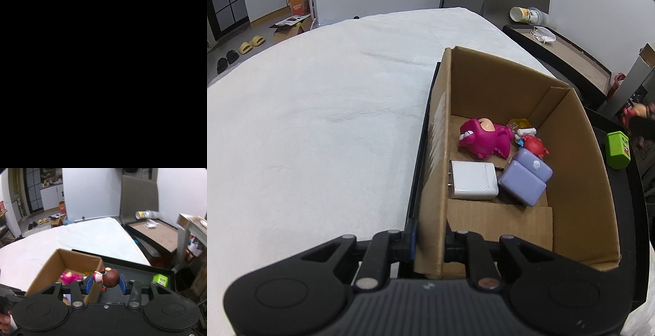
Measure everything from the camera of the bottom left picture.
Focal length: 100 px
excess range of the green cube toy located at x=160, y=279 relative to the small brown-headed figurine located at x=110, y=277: 123 millimetres
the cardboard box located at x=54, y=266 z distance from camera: 265 millimetres
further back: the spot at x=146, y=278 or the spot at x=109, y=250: The spot at x=109, y=250
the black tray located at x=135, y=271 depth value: 323 millimetres
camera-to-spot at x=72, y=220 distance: 1355 millimetres
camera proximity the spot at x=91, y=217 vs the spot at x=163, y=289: The spot at x=163, y=289
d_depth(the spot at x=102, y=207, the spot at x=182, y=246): 1167 millimetres
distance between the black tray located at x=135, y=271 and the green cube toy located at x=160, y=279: 98 millimetres
